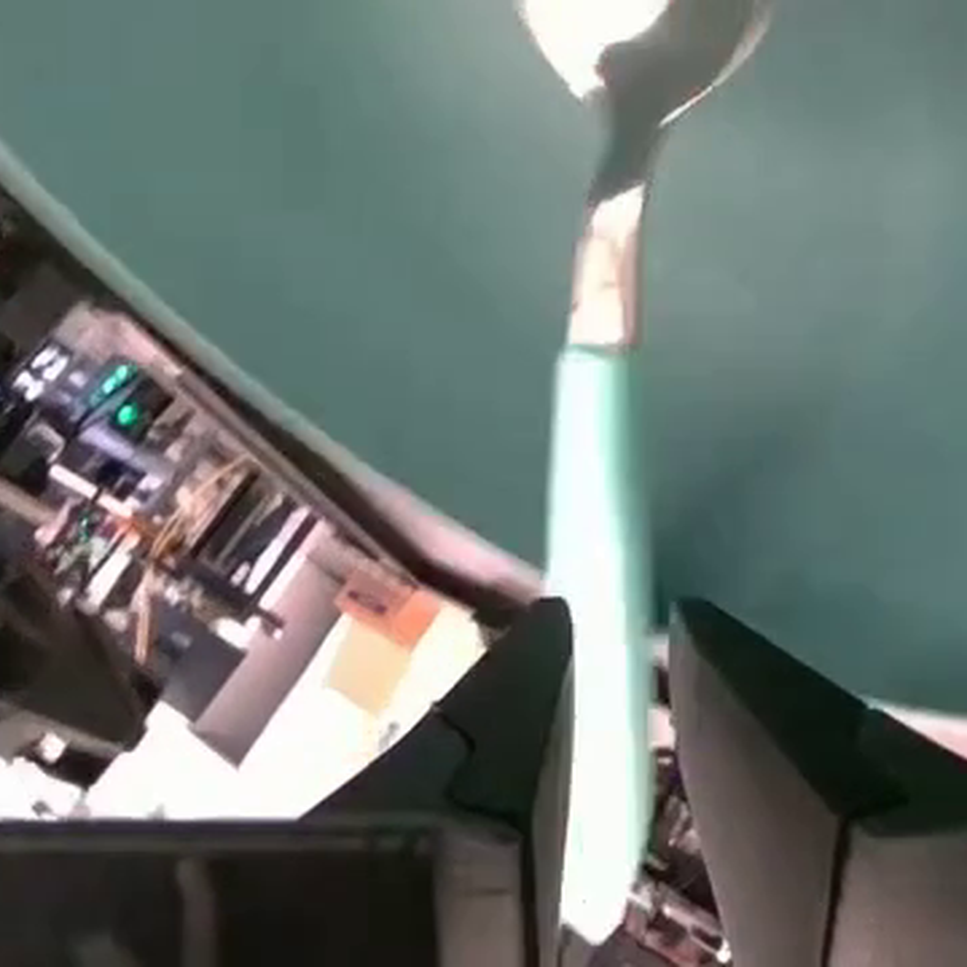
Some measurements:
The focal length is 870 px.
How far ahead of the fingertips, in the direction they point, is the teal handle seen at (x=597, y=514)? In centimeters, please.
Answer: 1 cm
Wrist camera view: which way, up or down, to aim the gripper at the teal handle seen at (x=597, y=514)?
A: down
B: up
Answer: B
